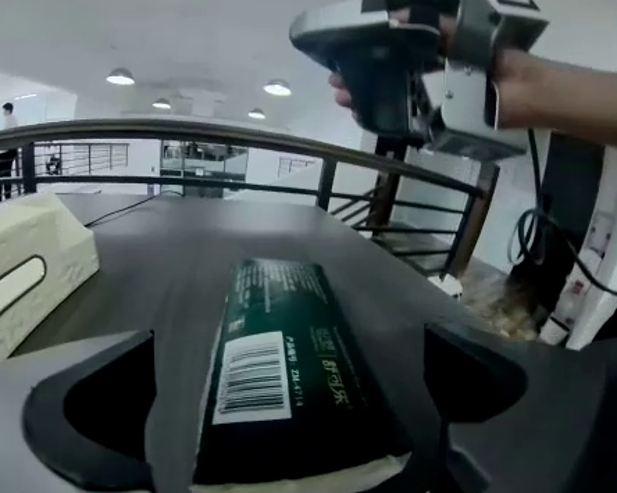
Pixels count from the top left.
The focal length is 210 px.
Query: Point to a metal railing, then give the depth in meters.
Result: 274,145, 0.80m
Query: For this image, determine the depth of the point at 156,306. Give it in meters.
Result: 0.20m
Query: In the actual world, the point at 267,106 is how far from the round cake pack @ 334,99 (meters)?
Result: I can't answer that: there isn't a round cake pack in the photo.
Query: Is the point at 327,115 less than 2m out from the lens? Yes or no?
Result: no
